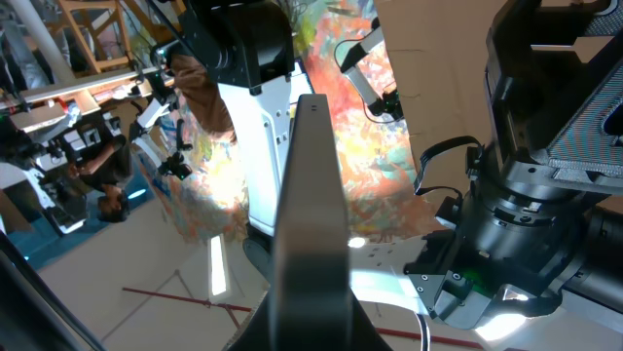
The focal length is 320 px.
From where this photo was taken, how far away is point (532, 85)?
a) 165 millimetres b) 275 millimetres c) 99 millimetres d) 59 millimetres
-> a)
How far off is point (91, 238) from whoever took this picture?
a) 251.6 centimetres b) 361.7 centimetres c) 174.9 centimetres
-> b)
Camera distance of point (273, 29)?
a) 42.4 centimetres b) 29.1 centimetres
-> b)
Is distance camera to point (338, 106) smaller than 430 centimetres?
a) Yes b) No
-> a)
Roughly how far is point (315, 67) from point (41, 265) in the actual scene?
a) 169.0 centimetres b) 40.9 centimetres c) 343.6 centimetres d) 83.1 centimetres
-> c)
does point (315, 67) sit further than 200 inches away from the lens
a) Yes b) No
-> b)
